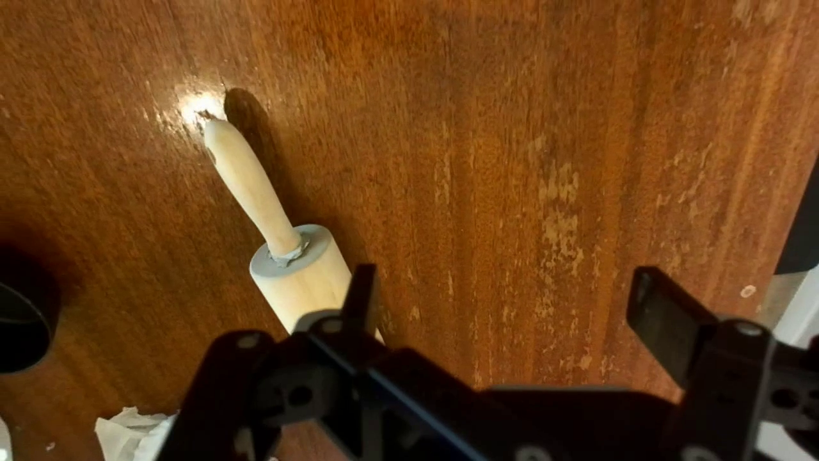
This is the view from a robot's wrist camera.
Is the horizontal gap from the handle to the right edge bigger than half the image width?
Yes.
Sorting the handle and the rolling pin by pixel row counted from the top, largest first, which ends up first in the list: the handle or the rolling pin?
The rolling pin.
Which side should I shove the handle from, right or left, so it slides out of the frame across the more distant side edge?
Left.
